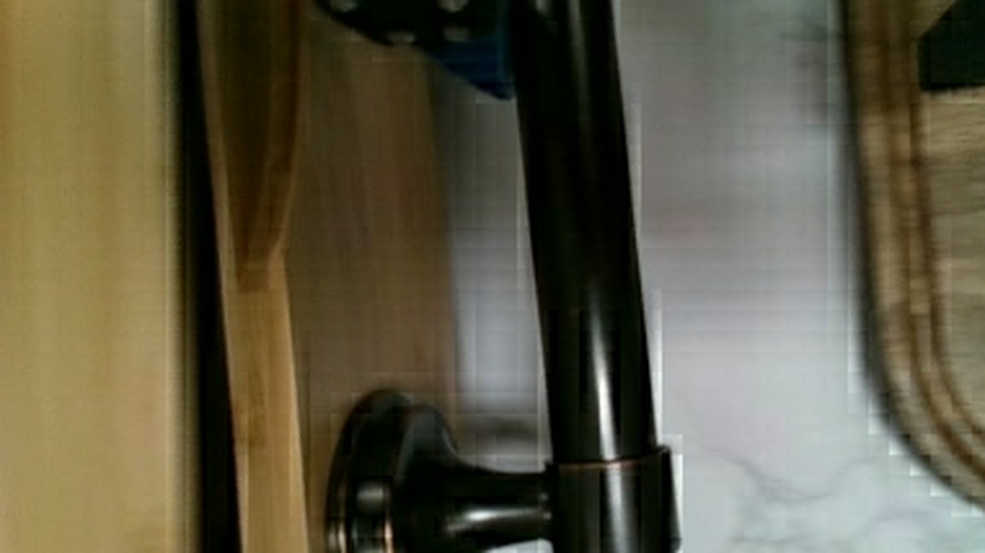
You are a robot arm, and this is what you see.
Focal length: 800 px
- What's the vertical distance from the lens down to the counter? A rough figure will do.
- About 9 inches.
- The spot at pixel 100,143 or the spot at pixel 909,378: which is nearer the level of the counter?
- The spot at pixel 909,378.
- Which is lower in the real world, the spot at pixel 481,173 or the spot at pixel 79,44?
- The spot at pixel 481,173.
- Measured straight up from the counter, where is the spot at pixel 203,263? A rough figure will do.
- About 5 inches.
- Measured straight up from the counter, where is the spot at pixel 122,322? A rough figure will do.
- About 5 inches.
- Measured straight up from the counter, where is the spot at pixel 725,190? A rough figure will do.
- About 0 inches.
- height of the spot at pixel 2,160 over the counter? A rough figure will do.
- About 5 inches.
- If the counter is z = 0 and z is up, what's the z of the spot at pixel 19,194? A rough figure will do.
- About 5 inches.
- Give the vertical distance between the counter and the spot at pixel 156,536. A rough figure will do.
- About 5 inches.
